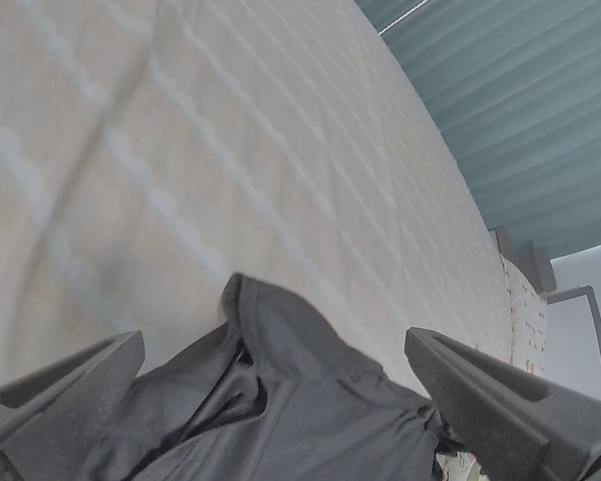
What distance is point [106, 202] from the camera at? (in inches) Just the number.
6.3

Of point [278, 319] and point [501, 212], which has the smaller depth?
point [278, 319]

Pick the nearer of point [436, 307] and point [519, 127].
point [436, 307]

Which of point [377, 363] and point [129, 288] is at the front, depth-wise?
point [129, 288]

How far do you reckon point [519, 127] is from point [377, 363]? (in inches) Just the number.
58.3

